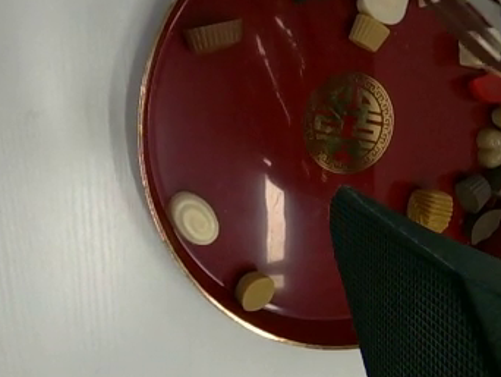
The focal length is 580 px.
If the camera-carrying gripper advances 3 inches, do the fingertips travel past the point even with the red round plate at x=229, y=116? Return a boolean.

False

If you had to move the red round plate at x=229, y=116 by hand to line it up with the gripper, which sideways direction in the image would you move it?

left

